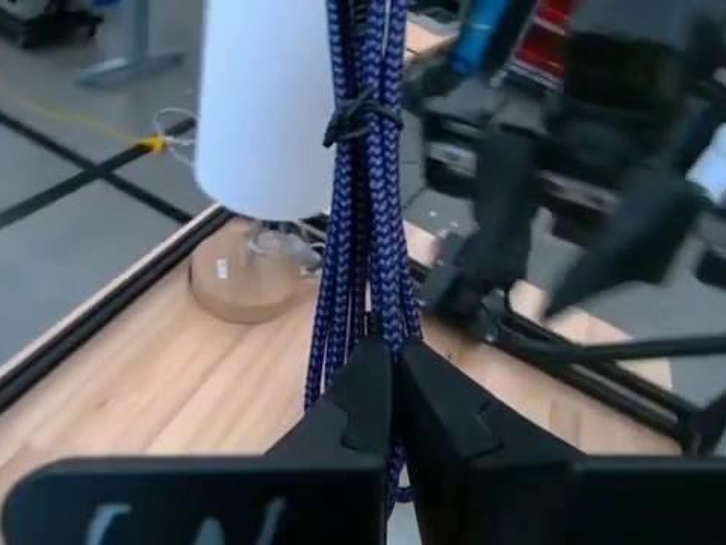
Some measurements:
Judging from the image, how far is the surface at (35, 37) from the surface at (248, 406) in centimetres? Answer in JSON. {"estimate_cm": 279}
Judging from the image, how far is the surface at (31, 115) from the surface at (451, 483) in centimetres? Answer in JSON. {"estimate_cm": 258}
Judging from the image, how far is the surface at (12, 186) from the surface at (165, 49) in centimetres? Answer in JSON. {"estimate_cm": 145}
